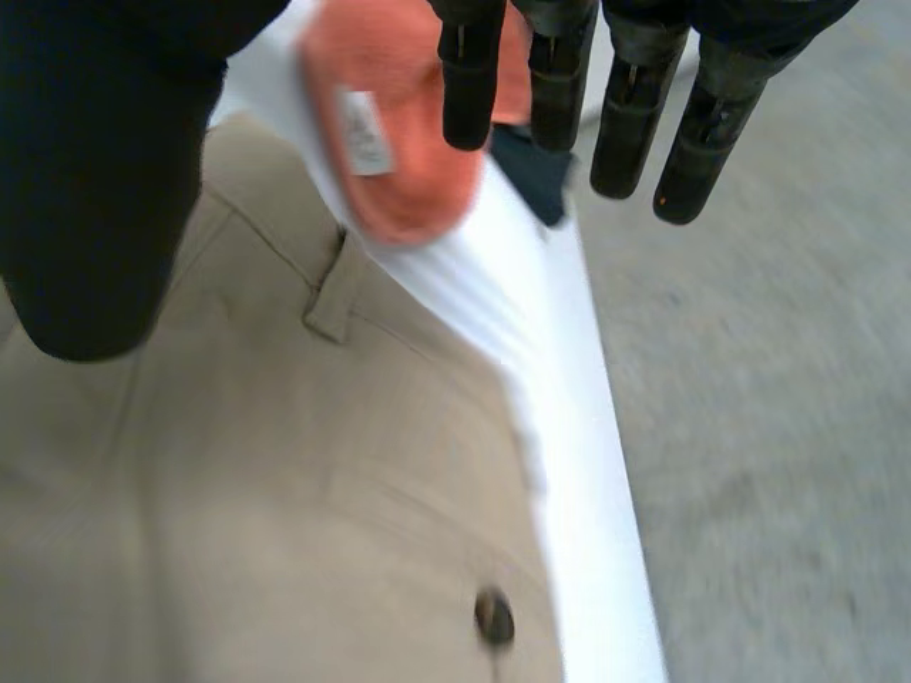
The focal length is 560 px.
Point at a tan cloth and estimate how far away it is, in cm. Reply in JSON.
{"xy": [276, 497], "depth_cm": 20.5}
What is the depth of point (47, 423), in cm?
15.0
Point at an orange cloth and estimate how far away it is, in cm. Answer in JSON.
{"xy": [375, 46], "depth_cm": 37.0}
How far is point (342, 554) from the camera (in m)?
0.221
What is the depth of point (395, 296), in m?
0.315
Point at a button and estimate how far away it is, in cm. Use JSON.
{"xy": [494, 622], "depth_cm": 29.8}
